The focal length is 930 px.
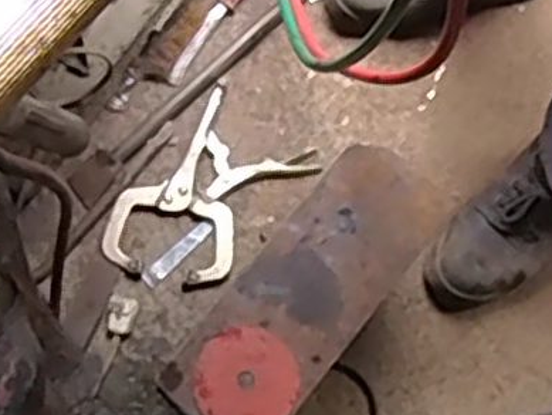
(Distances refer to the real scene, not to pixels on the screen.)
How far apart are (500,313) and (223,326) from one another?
43.4 centimetres

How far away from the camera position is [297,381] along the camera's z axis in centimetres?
91.2

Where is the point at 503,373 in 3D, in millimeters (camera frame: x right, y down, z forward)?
(276, 199, 1180)

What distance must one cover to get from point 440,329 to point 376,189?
0.313 m

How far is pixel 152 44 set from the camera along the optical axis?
1205mm

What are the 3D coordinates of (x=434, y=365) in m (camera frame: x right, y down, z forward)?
(0.194, 0.192, 1.182)

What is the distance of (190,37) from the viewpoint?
1.222m

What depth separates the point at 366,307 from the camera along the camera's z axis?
0.930 m

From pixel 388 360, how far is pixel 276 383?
30.3cm

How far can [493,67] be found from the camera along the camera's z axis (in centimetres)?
126.5

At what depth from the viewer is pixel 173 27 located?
1.212 metres

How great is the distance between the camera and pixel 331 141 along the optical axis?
122.8cm

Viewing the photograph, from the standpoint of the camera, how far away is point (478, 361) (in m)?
1.184

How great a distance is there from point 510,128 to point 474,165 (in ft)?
0.242

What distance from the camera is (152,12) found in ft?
3.753

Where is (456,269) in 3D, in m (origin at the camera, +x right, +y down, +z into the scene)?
(0.216, 0.072, 1.142)

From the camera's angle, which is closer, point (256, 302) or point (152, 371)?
point (256, 302)

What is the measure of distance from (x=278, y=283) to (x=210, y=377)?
4.35 inches

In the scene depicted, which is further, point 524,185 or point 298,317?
point 524,185

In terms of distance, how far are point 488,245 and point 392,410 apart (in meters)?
0.233

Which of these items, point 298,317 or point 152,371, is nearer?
point 298,317
